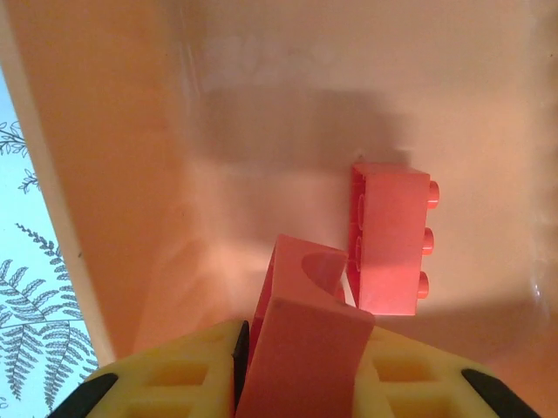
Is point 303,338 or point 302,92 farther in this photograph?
point 302,92

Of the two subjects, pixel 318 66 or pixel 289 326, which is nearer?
pixel 289 326

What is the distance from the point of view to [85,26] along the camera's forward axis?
0.307ft

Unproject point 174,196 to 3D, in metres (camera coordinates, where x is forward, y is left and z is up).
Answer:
(0.135, 0.043, 0.005)

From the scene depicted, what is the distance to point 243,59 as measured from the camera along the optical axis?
5.04 inches

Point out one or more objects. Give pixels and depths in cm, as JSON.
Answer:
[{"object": "orange lego", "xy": [301, 335], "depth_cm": 6.0}]

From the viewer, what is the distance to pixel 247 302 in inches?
5.94

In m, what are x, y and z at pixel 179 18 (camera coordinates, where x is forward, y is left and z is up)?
(0.126, 0.038, 0.071)

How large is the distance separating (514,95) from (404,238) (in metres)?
0.071

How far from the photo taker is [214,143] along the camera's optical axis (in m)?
0.136

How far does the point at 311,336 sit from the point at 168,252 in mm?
82

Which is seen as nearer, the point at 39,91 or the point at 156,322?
the point at 39,91

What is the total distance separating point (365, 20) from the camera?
122 mm

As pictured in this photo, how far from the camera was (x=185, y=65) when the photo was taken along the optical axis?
0.426ft

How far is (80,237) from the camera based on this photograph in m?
0.085

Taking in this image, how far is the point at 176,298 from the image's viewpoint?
129 millimetres

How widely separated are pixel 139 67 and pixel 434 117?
109 mm

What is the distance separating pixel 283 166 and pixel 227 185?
2.4cm
